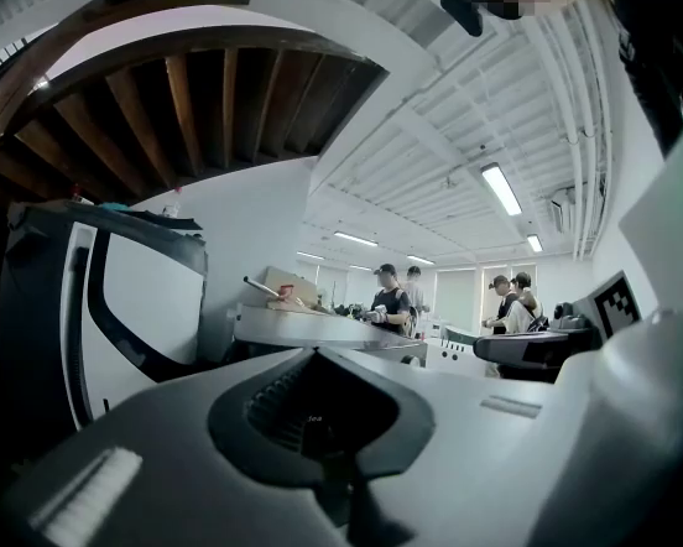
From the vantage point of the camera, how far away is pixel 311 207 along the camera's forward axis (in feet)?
12.508

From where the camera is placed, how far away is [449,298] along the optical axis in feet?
20.273

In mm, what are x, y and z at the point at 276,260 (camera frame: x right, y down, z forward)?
(-691, -134, 1905)

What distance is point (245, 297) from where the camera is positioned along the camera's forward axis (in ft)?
5.631

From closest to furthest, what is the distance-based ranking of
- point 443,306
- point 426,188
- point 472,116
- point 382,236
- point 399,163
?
point 472,116, point 399,163, point 426,188, point 382,236, point 443,306

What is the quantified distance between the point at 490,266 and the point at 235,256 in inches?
277.73

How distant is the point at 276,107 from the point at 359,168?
159.7 centimetres

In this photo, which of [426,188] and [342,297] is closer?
[426,188]

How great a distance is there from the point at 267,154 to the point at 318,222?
9.628ft

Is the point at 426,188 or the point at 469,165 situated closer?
the point at 469,165

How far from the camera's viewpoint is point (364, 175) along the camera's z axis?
260.2 cm

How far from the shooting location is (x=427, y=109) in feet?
4.387

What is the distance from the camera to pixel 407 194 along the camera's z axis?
9.847 ft

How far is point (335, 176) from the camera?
2704mm

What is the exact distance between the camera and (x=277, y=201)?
186.8cm

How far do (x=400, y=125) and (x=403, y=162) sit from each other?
92.2 centimetres

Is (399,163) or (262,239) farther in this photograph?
(399,163)

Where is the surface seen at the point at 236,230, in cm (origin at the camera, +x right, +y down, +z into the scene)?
(-102.7, -41.4, 163.2)

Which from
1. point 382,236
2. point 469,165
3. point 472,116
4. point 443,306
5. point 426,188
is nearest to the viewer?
point 472,116

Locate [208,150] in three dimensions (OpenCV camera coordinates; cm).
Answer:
(-111.3, -104.1, 114.5)

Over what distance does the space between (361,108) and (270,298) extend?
164.7cm

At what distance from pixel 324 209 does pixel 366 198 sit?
39.07 inches

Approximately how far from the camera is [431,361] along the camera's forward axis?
10.614ft
